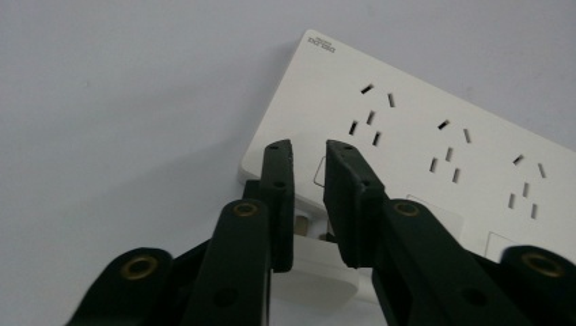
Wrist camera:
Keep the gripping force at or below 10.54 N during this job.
(1) What's the distance from my viewpoint to the small white plug at pixel (315, 260) (cm)? Just the number.
Solution: 11.7
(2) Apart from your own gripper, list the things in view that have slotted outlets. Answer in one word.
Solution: Strip
(3) What's the distance from my viewpoint to the strip at pixel (434, 129) (cm)? Just the number.
Solution: 15.1
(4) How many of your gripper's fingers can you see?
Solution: Two fingers
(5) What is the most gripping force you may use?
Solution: 10.54 N
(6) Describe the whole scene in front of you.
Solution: A white power strip with several groups of slots lies at an angle on a plain, pale surface. My two black gripper fingers reach in from the bottom, near a white object with metal prongs that looks like a plug.
(7) How far into the scene is the point at (122, 44), counting from the camera (cm)? Just the number.
Solution: 16.6
(8) depth from camera for the point at (61, 122)
(Unit: cm) Just the number.
Solution: 15.1
